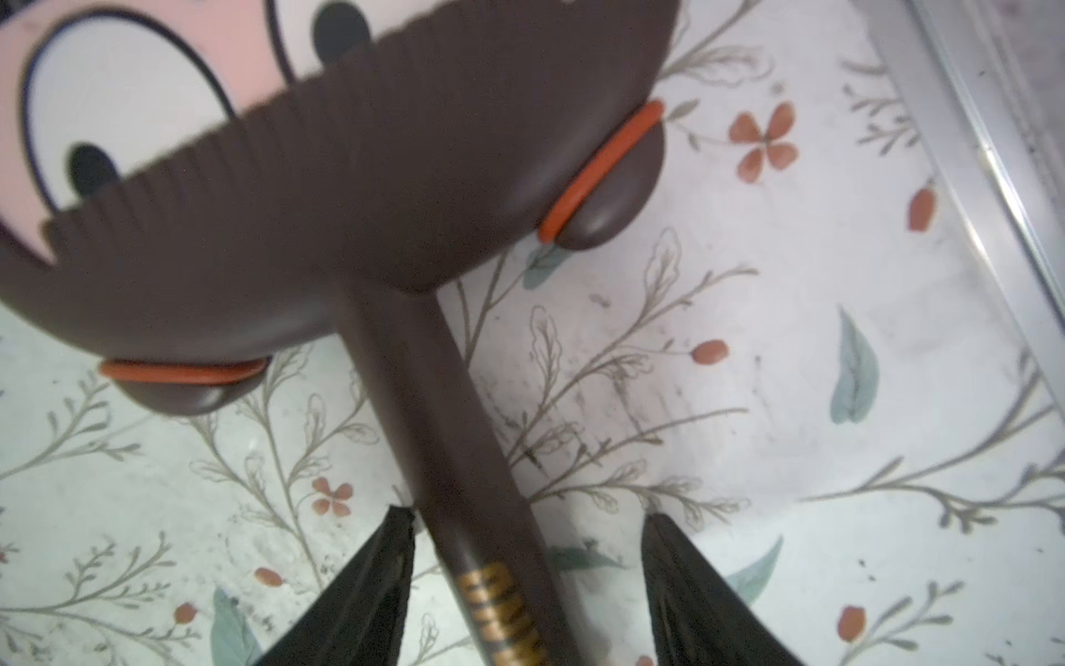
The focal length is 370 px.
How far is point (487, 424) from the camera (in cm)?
8.0
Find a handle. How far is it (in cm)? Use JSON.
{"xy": [416, 414], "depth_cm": 7.1}
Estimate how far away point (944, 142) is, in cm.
7.5
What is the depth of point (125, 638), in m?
0.112
